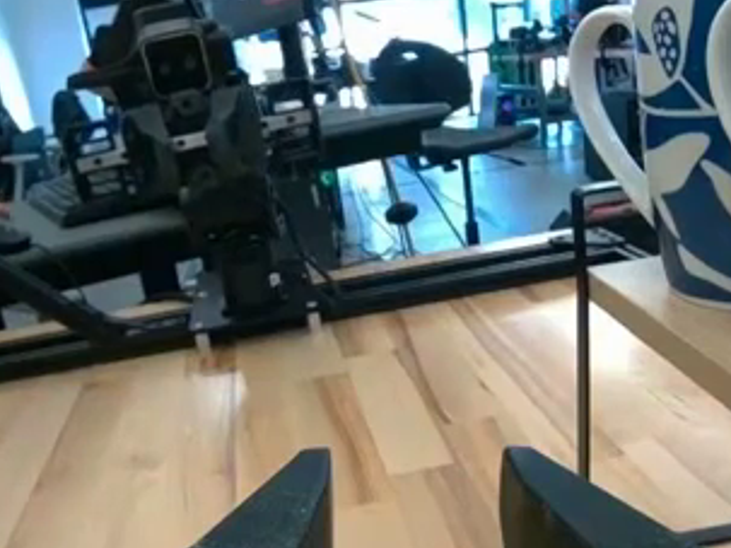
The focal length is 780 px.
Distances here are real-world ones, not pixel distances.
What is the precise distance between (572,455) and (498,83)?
4719 mm

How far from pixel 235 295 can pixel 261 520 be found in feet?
2.24

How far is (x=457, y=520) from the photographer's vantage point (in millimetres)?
412

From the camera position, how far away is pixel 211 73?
58.6 centimetres

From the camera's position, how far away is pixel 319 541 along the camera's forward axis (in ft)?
0.27

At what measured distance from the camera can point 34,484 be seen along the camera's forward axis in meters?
0.52

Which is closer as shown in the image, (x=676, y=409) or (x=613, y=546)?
(x=613, y=546)

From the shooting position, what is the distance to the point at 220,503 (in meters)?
0.46

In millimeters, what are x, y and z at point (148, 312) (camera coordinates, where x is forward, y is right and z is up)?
(857, -240, -44)

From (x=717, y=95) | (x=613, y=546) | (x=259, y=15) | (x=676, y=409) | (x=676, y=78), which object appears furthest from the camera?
(x=259, y=15)

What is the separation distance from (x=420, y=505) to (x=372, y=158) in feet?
2.74

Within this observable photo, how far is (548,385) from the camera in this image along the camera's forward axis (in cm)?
55.8

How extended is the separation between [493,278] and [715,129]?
0.56m

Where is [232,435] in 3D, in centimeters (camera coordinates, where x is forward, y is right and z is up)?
(55.0, -9.5, -11.6)

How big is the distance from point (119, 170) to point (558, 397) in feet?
1.18

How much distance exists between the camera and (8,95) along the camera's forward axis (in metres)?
5.15

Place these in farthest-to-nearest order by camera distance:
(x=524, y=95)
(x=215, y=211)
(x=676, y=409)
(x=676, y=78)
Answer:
1. (x=524, y=95)
2. (x=215, y=211)
3. (x=676, y=409)
4. (x=676, y=78)

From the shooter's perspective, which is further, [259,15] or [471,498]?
[259,15]

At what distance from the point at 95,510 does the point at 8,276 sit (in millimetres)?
317

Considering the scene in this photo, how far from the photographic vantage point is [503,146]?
2.96m

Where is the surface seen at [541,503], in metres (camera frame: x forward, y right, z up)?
(0.085, 0.020, -0.026)

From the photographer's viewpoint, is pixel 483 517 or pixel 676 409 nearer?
pixel 483 517

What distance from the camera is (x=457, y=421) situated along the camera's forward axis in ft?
1.72
